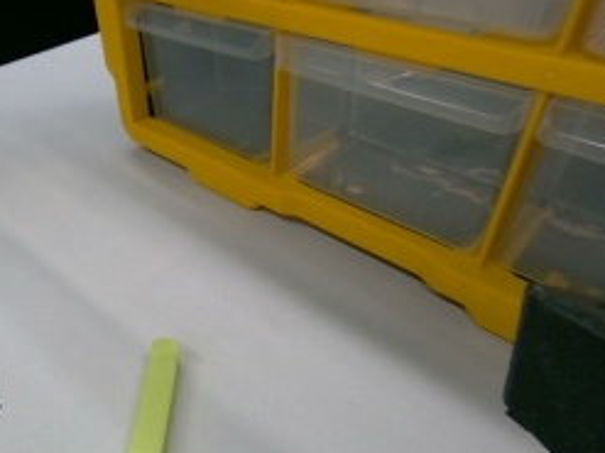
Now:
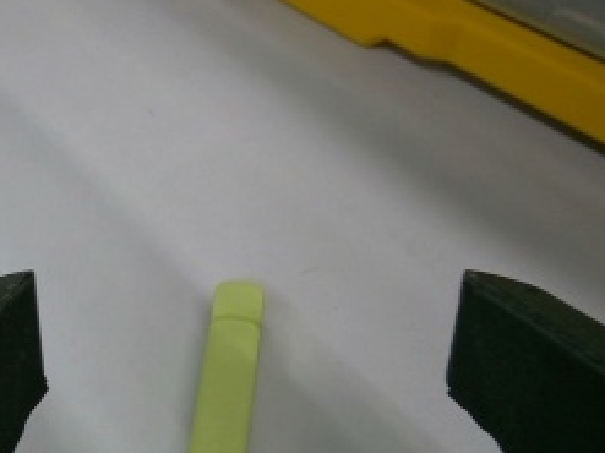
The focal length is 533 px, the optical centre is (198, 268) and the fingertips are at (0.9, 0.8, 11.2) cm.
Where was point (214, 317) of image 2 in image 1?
[150, 361]
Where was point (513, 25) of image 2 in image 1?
[326, 196]
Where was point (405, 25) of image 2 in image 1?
[268, 197]
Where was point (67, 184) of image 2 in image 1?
[61, 295]
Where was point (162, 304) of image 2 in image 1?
[121, 359]
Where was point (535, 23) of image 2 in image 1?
[337, 194]
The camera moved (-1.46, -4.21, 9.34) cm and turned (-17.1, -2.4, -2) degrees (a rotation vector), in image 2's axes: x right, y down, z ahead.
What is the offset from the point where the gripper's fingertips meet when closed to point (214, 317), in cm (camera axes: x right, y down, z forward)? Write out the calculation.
Same point in image 1: (150, 361)
Lens distortion: small
Without the rotation = (150, 361) rotated by (17.1, 2.4, 2) degrees = (172, 199)
Parallax in y = 199 - 317 = -118 px
Pixels from centre = 199 - 268 = -69 px
Depth = (focal length * move down - pixels from centre * move ahead) / parallax = (533 * (-4.21) - (-69) * 9.34) / (-118) = (-2243.93 - (-644.46)) / (-118) = -1599.47 / (-118) = 13.6 cm
Right of the camera = (x - centre x) * depth / focal length = (214 - 198) * 13.6 / 533 = 0.4 cm
Down from the camera = (y - centre y) * depth / focal length = (317 - 268) * 13.6 / 533 = 1.3 cm
Offset = (right, down, depth) - fingertips = (0.4, 1.3, 13.6) - (0.9, 0.8, 11.2) = (-0.5, 0.5, 2.4) cm
Would closing now pinch that exact spot? no
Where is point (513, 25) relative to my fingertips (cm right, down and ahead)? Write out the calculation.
Same point in image 1: (326, 196)
Lens distortion: small
Without the rotation = (326, 196) rotated by (17.1, 2.4, 2) degrees = (369, 25)
Parallax in x = 369 - 513 = -144 px
Pixels from centre = 369 - 198 = 171 px
Depth = (focal length * move right - pixels from centre * move ahead) / parallax = (533 * (-1.46) - 171 * 9.34) / (-144) = (-778.18 - 1597.14) / (-144) = -2375.32 / (-144) = 16.5 cm
Right of the camera = (x - centre x) * depth / focal length = (513 - 198) * 16.5 / 533 = 9.8 cm
Down from the camera = (y - centre y) * depth / focal length = (25 - 268) * 16.5 / 533 = -7.5 cm
Offset = (right, down, depth) - fingertips = (9.8, -7.5, 16.5) - (0.9, 0.8, 11.2) = (8.9, -8.3, 5.3) cm
Would closing now pinch that exact spot? no
